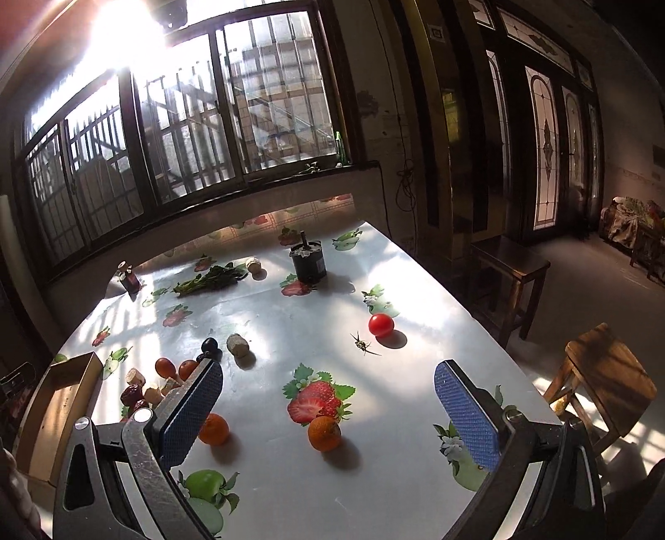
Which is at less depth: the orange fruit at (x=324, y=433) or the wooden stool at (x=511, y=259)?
The orange fruit
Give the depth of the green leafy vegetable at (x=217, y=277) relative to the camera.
~20.4 inches
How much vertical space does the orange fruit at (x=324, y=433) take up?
~1.2 inches
